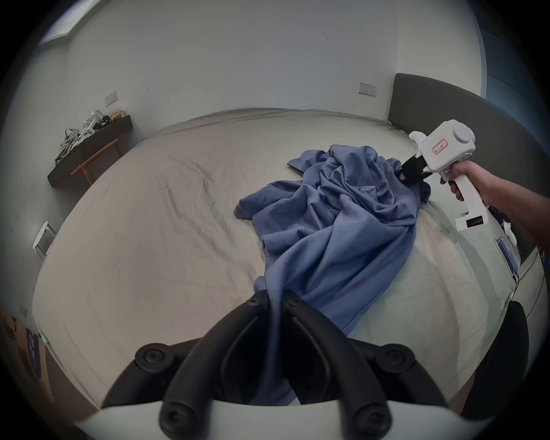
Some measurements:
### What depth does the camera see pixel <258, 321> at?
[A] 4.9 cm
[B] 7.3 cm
[B]

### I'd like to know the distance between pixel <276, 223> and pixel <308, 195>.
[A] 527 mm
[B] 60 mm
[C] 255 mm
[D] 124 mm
[B]

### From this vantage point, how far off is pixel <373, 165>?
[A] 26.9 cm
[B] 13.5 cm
[A]

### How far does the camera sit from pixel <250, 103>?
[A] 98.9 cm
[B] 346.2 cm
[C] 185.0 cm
[A]

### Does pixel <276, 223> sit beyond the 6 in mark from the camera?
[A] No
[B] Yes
[B]

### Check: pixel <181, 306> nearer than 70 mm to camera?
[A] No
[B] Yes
[A]

